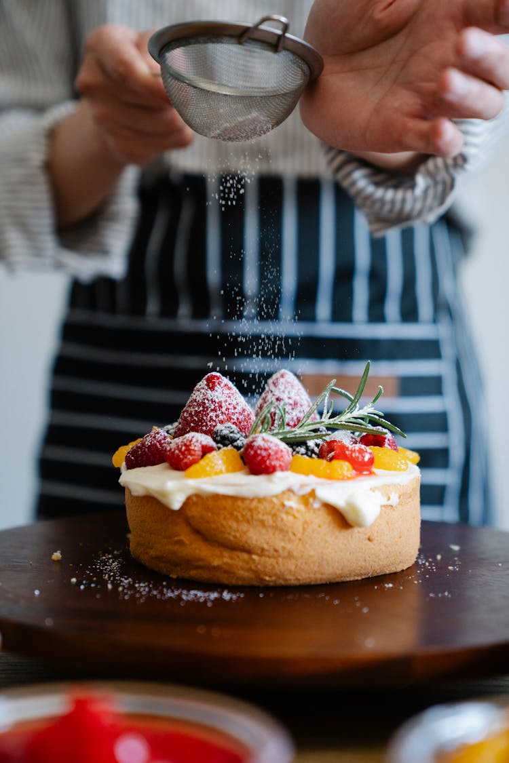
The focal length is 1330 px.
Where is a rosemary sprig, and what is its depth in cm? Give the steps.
Pixel: (327, 419)
Edge pixels: (251, 428), (381, 411)
Apparent span = sqrt((381 - 251)^2 + (428 - 411)^2) = 131 px
True span ≈ 7.1 cm
Distance = focal length * true span / apparent span = 1330 * 7.1 / 131 = 72.1 cm
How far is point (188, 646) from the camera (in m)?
0.558
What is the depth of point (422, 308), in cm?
95.5
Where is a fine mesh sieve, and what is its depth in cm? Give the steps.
Pixel: (233, 74)
Edge pixels: (161, 70), (315, 78)
Apparent span = sqrt((315 - 161)^2 + (78 - 70)^2) = 154 px
True span ≈ 8.2 cm
Distance = focal length * true span / apparent span = 1330 * 8.2 / 154 = 70.8 cm
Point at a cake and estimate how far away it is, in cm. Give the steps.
Pixel: (271, 489)
Edge pixels: (121, 482), (418, 492)
Apparent span = sqrt((418 - 121)^2 + (492 - 482)^2) = 297 px
True span ≈ 15.1 cm
Distance = focal length * true span / apparent span = 1330 * 15.1 / 297 = 67.6 cm
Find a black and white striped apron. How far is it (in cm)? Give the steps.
Pixel: (264, 323)
Edge pixels: (62, 336), (465, 327)
Apparent span = sqrt((465 - 62)^2 + (336 - 327)^2) = 403 px
True span ≈ 28.5 cm
Distance = focal length * true span / apparent span = 1330 * 28.5 / 403 = 94.1 cm
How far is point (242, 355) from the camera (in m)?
0.890
